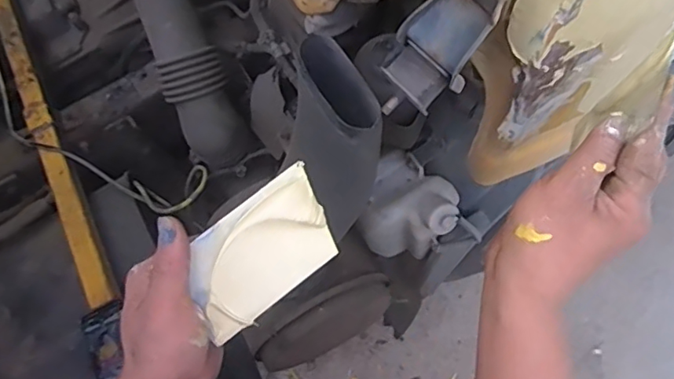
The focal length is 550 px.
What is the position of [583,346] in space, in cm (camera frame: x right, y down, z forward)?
(62.9, 40.0, 139.7)

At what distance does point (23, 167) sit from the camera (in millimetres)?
1040

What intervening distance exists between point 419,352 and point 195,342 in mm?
1175

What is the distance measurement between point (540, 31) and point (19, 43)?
3.471 ft

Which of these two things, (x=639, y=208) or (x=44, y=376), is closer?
(x=639, y=208)

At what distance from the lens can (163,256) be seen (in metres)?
0.380

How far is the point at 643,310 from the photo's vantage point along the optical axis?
1.443m

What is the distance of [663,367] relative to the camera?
1.378m

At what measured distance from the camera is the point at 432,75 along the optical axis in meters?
0.391

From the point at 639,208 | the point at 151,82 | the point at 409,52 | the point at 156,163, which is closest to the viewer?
the point at 639,208

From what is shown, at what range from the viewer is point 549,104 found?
0.462 metres

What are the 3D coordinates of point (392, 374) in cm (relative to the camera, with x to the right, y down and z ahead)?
(14.8, 49.5, 146.3)

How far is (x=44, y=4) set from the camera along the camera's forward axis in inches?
49.41

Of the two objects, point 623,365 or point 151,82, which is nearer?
point 151,82

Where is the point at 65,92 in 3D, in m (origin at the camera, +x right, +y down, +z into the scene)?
(-0.631, -0.225, 1.271)

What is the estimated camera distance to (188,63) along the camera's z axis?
0.924 meters

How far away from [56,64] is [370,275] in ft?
2.896

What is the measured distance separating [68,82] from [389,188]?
864 millimetres

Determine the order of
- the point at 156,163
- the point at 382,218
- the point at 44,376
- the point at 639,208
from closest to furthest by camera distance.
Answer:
1. the point at 639,208
2. the point at 382,218
3. the point at 44,376
4. the point at 156,163

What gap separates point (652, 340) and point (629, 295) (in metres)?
0.123

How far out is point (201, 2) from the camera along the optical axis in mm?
1048

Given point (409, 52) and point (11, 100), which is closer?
point (409, 52)

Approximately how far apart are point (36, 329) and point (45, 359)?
5.7 centimetres
